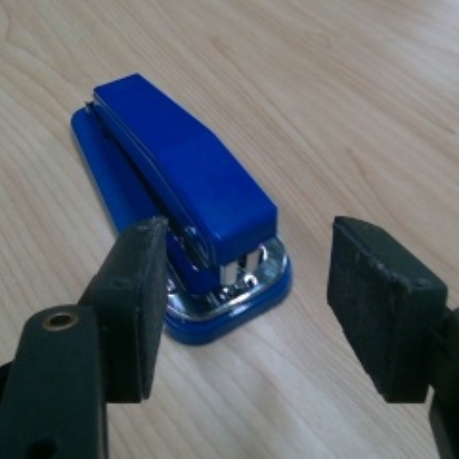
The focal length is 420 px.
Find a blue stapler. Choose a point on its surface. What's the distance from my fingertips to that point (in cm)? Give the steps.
Where the fingertips would meet: at (249, 253), depth ≈ 11.2 cm
Blue stapler: at (169, 173), depth ≈ 13.6 cm
Forward = object depth - fingertip depth = 13.6 - 11.2 = 2.4 cm
Right of the fingertips ≈ -2.4 cm
Down from the fingertips ≈ -2.5 cm
Distance = √(forward² + right² + down²) = √(2.4² + (-2.4)² + (-2.5)²) = 4.2 cm
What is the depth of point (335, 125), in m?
0.227
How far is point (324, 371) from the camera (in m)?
0.157
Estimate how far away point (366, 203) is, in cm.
20.0
